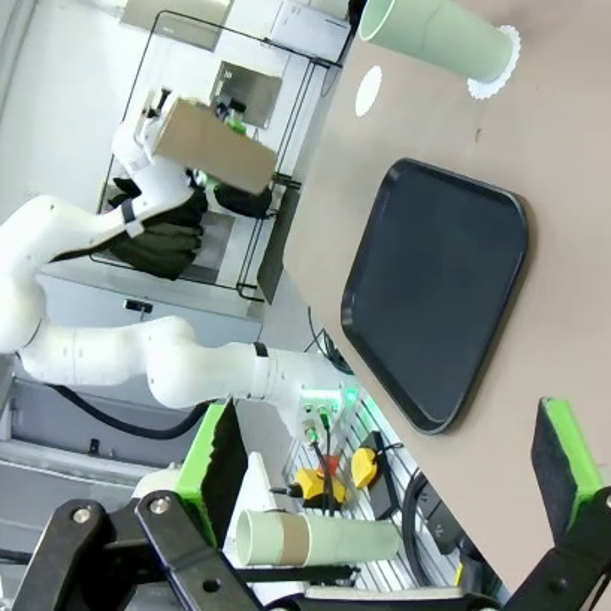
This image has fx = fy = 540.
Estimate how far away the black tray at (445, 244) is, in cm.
62.5
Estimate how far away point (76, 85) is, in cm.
360.1
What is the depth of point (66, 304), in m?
3.764
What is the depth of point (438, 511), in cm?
71.3
